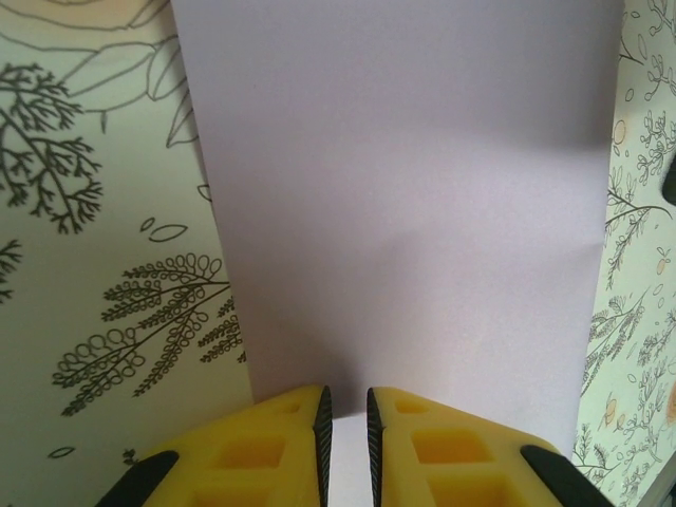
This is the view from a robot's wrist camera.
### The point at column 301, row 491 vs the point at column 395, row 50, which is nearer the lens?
It looks like the point at column 301, row 491 is nearer.

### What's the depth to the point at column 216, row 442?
The point at column 216, row 442 sits about 6.7 cm away.

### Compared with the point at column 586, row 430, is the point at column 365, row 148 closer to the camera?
yes

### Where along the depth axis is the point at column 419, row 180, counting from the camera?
The depth is 9.7 cm.

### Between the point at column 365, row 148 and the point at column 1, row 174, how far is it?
Straight line: 6.2 cm.

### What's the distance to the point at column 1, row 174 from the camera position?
It's about 5.6 cm away.

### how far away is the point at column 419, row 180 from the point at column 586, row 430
16.5 cm or so.

